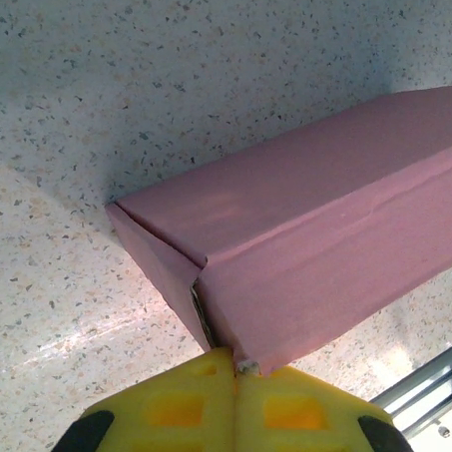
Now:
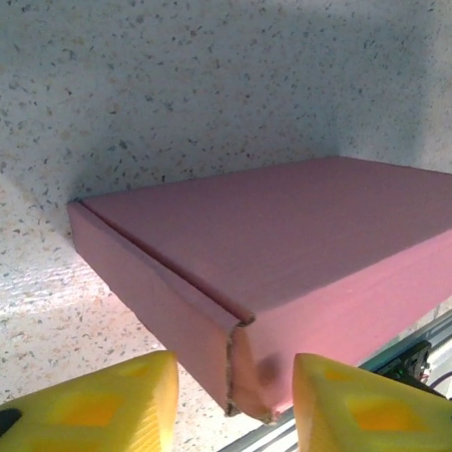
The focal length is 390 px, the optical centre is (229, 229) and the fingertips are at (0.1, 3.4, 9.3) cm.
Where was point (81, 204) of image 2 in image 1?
[114, 202]
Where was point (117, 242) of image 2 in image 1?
[128, 227]
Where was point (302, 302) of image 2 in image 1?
[270, 236]
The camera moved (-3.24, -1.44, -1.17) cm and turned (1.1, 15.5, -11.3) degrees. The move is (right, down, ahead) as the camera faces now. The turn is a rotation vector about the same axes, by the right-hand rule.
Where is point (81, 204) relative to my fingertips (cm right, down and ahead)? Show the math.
In image 1: (114, 202)
Lens distortion: small
With the camera's turn undone = (114, 202) rotated by (-1.1, -15.5, 11.3) degrees = (-5, 171)
Parallax in x = -5 - 81 = -86 px
Pixels from centre = -5 - 229 = -234 px
Depth = (focal length * move right - pixels from centre * move ahead) / parallax = (390 * (-3.24) - (-234) * (-1.17)) / (-86) = (-1263.6 - 273.78) / (-86) = -1537.38 / (-86) = 17.9 cm
Right of the camera = (x - centre x) * depth / focal length = (81 - 229) * 17.9 / 390 = -6.8 cm
Down from the camera = (y - centre y) * depth / focal length = (204 - 229) * 17.9 / 390 = -1.1 cm
Offset = (right, down, depth) - fingertips = (-6.8, -1.1, 17.9) - (0.1, 3.4, 9.3) = (-6.9, -4.5, 8.6) cm
If I closed now, would that point be between the fingertips? no
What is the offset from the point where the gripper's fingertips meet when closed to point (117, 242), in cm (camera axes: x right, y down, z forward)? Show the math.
In image 1: (128, 227)
Lens distortion: small
With the camera's turn undone = (128, 227) rotated by (-1.1, -15.5, 11.3) degrees = (6, 201)
Parallax in x = 6 - 117 = -111 px
Pixels from centre = 6 - 229 = -223 px
Depth = (focal length * move right - pixels from centre * move ahead) / parallax = (390 * (-3.24) - (-223) * (-1.17)) / (-111) = (-1263.6 - 260.91) / (-111) = -1524.51 / (-111) = 13.7 cm
Right of the camera = (x - centre x) * depth / focal length = (117 - 229) * 13.7 / 390 = -3.9 cm
Down from the camera = (y - centre y) * depth / focal length = (242 - 229) * 13.7 / 390 = 0.5 cm
Offset = (right, down, depth) - fingertips = (-3.9, 0.5, 13.7) - (0.1, 3.4, 9.3) = (-4.0, -2.9, 4.4) cm
If I closed now, would that point be between the fingertips? no
